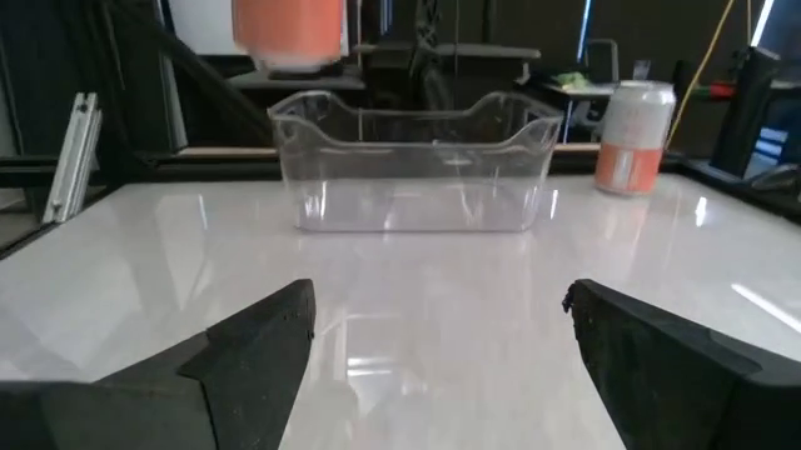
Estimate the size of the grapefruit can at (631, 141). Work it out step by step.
Actual size ≈ 12.1 cm
Endpoints: (619, 192), (646, 82)
Size in pixels = √((646 - 619)² + (192 - 82)²) = 113 px
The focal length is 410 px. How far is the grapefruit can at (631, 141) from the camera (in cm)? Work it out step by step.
Distance = focal length × actual size / size in pixels = 410 × 12.1 / 113 = 43.9 cm
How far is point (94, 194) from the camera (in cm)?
44.7
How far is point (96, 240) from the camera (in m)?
0.350
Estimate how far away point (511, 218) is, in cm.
36.8
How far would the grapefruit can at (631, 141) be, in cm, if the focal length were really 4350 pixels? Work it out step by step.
Distance = focal length × actual size / size in pixels = 4350 × 12.1 / 113 = 465.8 cm
